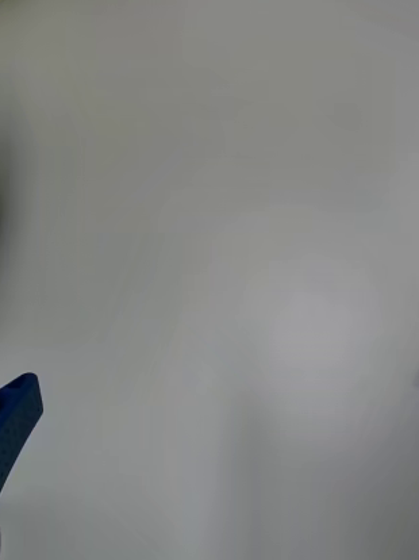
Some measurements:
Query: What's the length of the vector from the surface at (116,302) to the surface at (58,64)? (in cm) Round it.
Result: Roughly 21 cm.
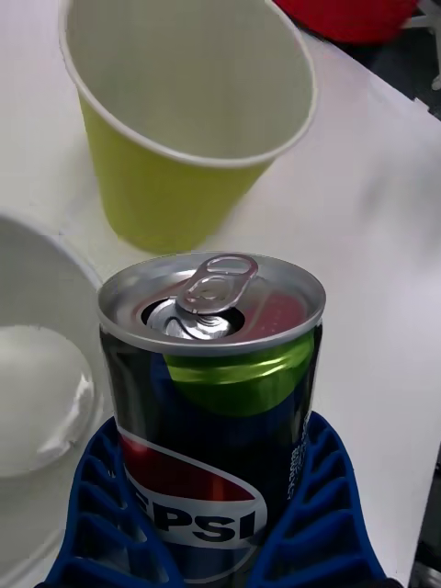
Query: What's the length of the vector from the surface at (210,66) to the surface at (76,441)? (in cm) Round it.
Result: Roughly 43 cm.
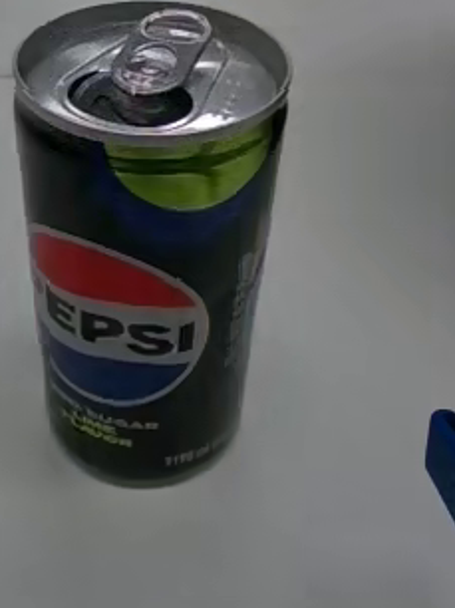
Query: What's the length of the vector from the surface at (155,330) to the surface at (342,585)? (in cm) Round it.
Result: Roughly 8 cm.
